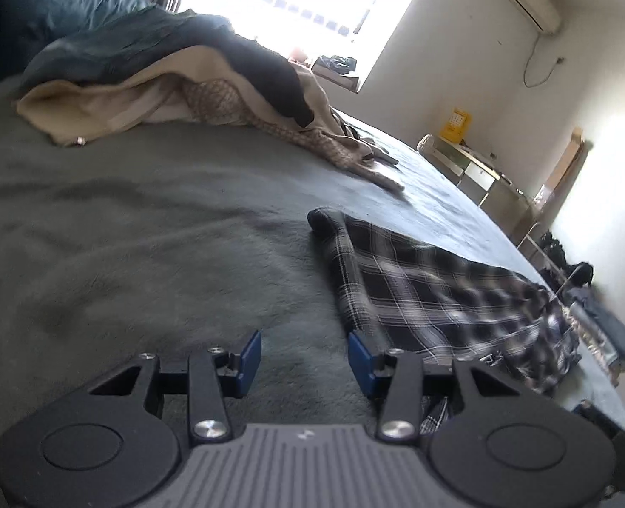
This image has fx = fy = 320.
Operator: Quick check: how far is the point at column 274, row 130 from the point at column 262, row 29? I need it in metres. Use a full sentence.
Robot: The estimated distance from the point at column 262, row 29 to the point at column 274, row 130 is 2.378 metres.
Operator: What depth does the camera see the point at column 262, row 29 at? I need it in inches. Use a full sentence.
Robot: Measured from the camera, the point at column 262, row 29 is 86.9 inches away.
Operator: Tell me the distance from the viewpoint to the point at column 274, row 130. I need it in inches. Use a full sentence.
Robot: The camera sees the point at column 274, row 130 at a depth of 22.6 inches.
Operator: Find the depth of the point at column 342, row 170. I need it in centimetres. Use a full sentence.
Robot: Measured from the camera, the point at column 342, row 170 is 58.3 centimetres away.
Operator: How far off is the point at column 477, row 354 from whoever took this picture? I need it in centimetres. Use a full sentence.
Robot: From the viewpoint of this photo, the point at column 477, row 354 is 24.6 centimetres away.
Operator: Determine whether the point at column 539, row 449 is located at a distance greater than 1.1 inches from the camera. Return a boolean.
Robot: true
